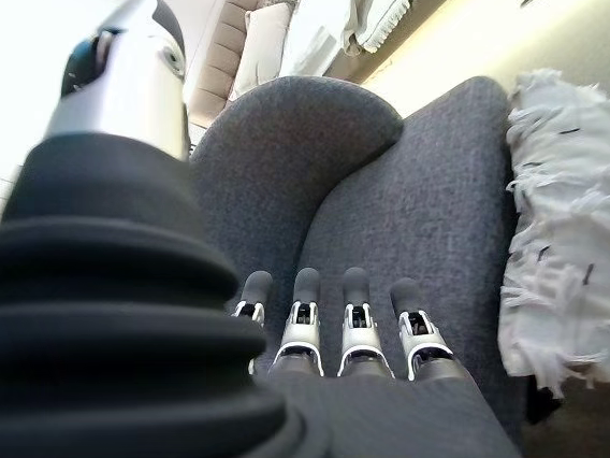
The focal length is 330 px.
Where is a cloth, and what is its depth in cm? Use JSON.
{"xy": [595, 300], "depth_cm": 35.2}
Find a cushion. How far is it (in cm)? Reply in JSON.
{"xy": [269, 22], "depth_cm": 217.3}
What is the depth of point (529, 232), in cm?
41.0
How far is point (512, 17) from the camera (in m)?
1.048
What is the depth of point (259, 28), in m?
2.196
